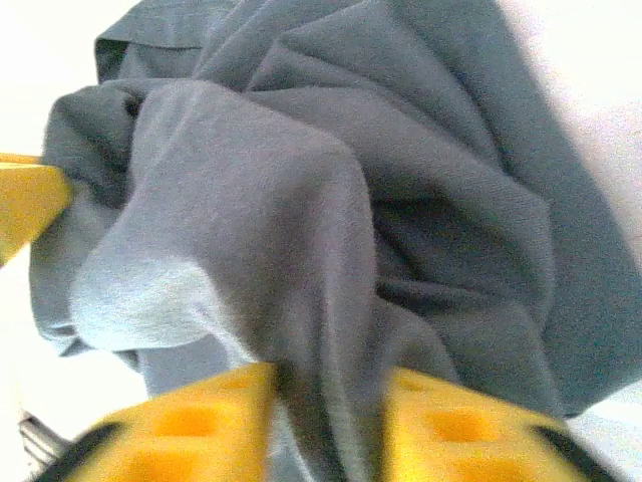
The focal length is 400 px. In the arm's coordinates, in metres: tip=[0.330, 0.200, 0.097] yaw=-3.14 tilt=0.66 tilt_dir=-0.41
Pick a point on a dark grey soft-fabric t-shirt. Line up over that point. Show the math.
Dark grey soft-fabric t-shirt: pixel (335, 191)
Going straight down, the gripper lands at: (324, 382)
Offset right in the picture ≈ -0.003 m
Offset up in the picture ≈ 0.045 m
Picture right, in the arm's axes = (cos(yaw), sin(yaw)) = (cos(-3.14), sin(-3.14)) = (-1.000, -0.002)
Picture up, in the arm's axes = (-sin(yaw), cos(yaw)) = (0.002, -1.000)
Move = offset right · picture right + offset up · picture up = -0.003 · (-1.000, -0.002) + 0.045 · (0.002, -1.000) = (0.003, -0.045) m
Goal = tip + move = (0.330, 0.200) + (0.003, -0.045) = (0.333, 0.155) m
Distance to move = √(0.003² + (-0.045)²) = 0.045 m
Lined up before moving (within 0.02 m)? 0.045 ≥ 0.02, so no
